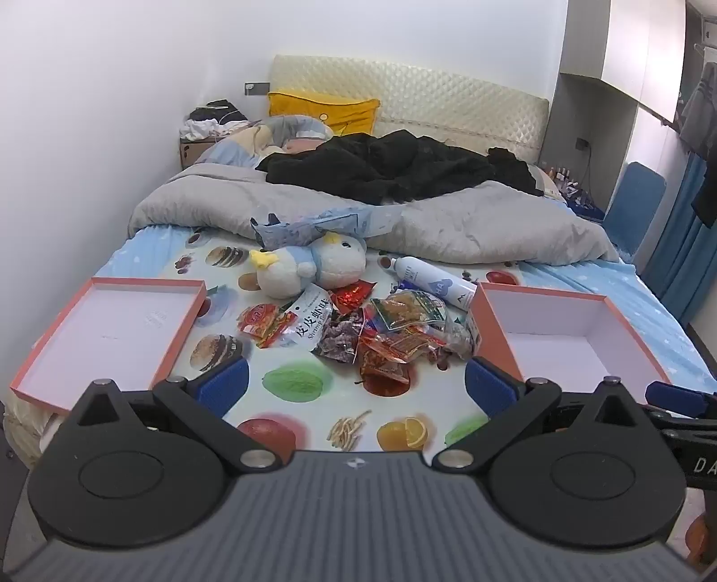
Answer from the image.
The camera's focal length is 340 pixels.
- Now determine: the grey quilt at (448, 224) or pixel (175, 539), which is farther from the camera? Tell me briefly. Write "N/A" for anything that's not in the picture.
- Probably the grey quilt at (448, 224).
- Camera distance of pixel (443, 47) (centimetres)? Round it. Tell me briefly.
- 170 centimeters, roughly.
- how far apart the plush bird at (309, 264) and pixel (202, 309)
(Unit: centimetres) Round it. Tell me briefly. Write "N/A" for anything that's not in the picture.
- Somewhere around 23 centimeters.
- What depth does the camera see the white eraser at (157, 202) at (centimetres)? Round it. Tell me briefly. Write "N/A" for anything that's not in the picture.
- N/A
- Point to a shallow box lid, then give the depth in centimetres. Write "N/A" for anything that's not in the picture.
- (112, 331), 51 centimeters
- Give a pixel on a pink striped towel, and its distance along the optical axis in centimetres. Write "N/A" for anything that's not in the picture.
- N/A
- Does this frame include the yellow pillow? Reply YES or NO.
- YES
